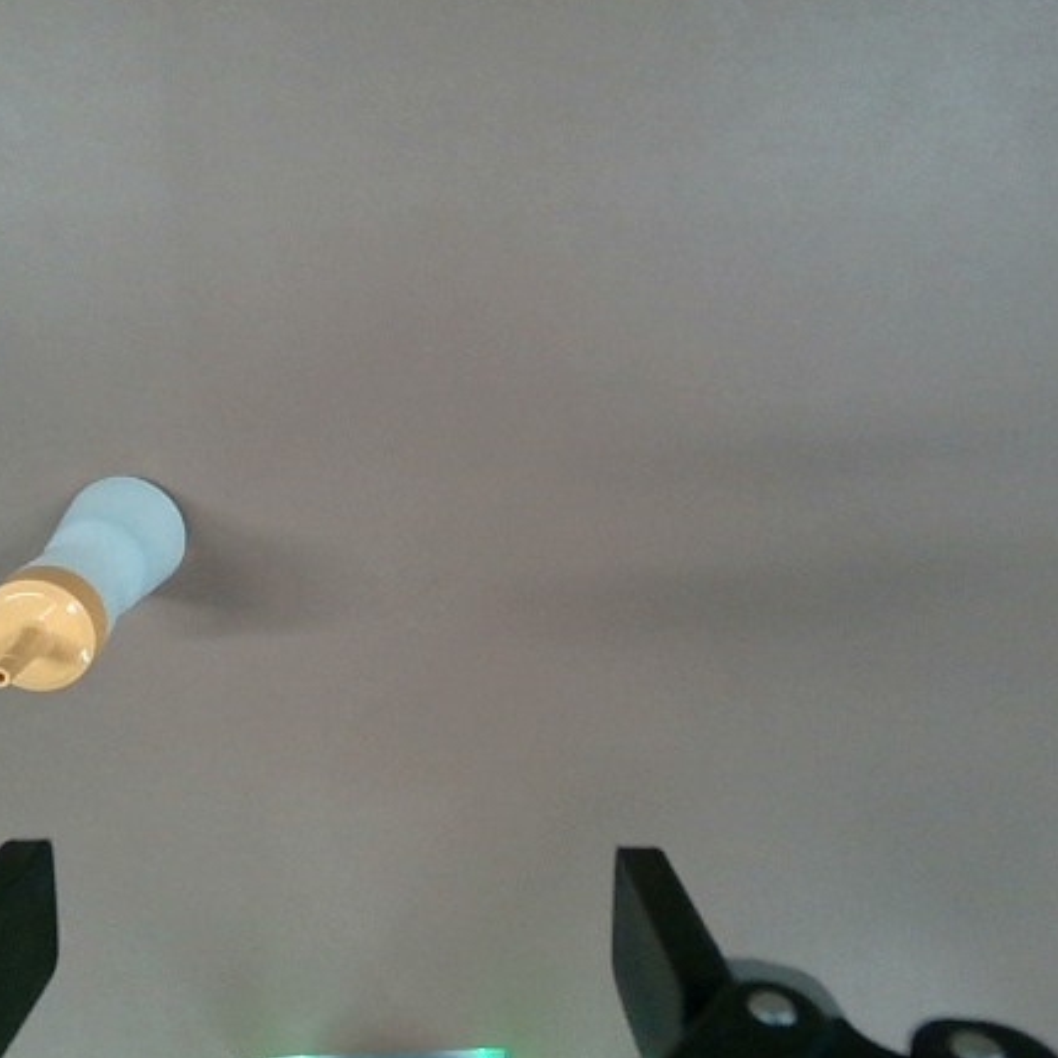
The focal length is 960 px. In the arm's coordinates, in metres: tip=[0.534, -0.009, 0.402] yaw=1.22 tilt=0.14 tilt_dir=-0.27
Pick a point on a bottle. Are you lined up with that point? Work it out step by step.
Bottle: at (45, 621)
Where the gripper would land: (371, 450)
Offset right in the image ≈ -0.140 m
Offset up in the image ≈ -0.044 m
Image right, in the arm's axes = (cos(yaw), sin(yaw)) = (cos(1.22), sin(1.22)) = (0.344, 0.939)
Image up, in the arm's axes = (-sin(yaw), cos(yaw)) = (-0.939, 0.344)
Move = offset right × image right + offset up × image up = -0.140 × (0.344, 0.939) + (-0.044) × (-0.939, 0.344) = (-0.007, -0.147) m
New position = tip + move = (0.534, -0.009) + (-0.007, -0.147) = (0.527, -0.156) m
Length of the move = √((-0.007)² + (-0.147)²) = 0.147 m
Lined up (within 0.02 m)? 0.147 ≥ 0.02, so no
